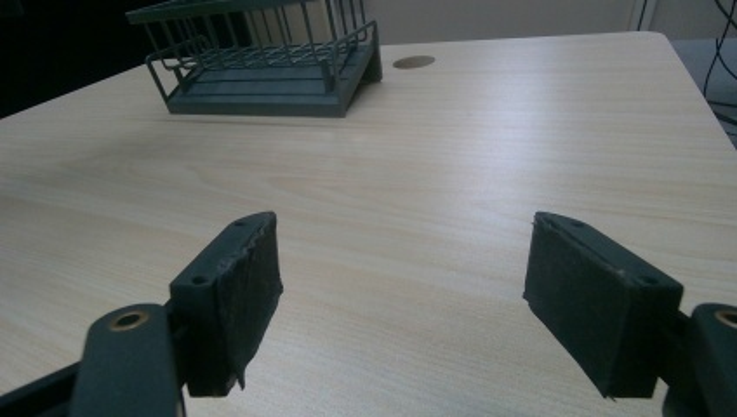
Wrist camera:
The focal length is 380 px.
<question>Which is further into the scene, the basket at column 261, row 79 or pixel column 339, row 44?</question>
<answer>The basket at column 261, row 79</answer>
